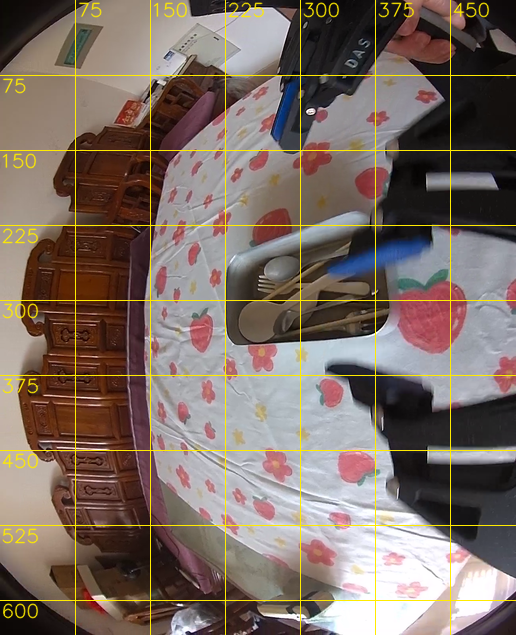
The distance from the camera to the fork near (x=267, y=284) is 325 mm.
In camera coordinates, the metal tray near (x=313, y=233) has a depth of 259 mm.
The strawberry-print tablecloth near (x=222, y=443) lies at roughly 394 mm from the camera.
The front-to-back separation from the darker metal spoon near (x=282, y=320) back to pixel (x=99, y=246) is 735 mm.
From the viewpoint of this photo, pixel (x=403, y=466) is 67 mm away.
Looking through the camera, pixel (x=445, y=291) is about 197 mm away.
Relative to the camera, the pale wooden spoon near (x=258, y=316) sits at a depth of 326 mm.
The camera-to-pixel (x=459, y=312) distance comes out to 186 mm.
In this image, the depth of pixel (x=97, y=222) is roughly 1081 mm.
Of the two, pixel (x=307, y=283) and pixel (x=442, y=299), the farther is pixel (x=307, y=283).
